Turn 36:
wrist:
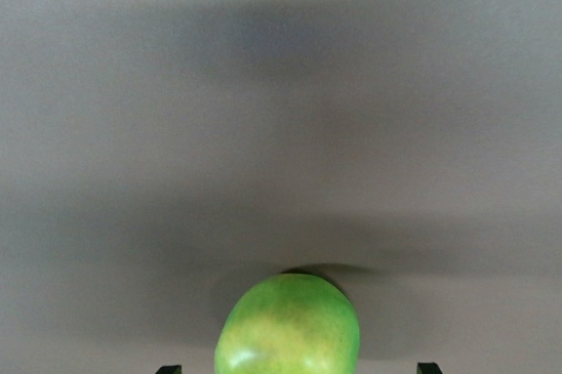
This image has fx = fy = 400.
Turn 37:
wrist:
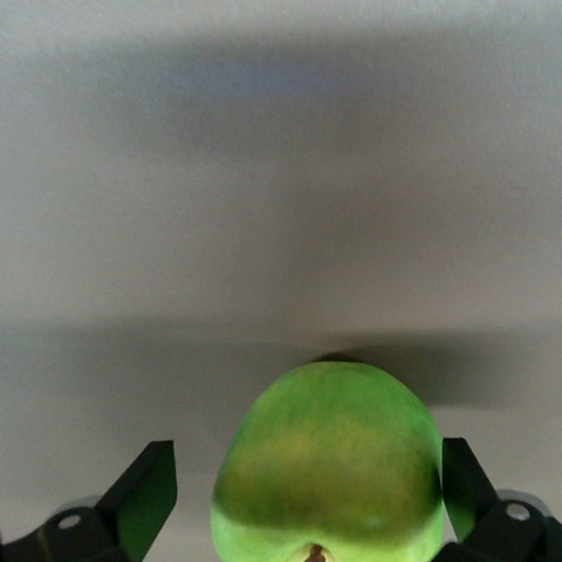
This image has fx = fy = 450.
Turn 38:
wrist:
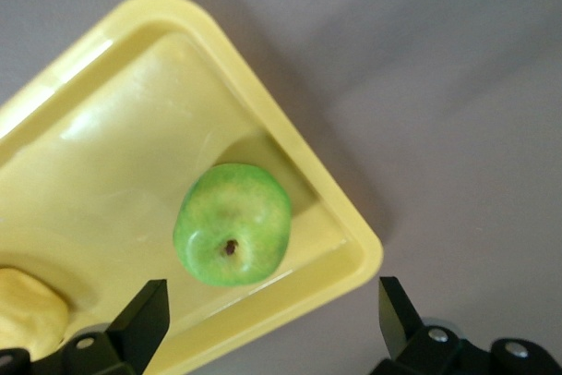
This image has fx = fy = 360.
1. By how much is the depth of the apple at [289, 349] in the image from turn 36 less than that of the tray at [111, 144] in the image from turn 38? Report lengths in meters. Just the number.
0.062
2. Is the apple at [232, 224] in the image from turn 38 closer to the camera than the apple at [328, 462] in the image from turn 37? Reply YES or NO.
NO
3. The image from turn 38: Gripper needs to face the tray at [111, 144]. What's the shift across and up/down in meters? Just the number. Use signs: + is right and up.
-0.122, +0.056
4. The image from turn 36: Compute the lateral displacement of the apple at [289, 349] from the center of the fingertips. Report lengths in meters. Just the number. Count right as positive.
-0.007
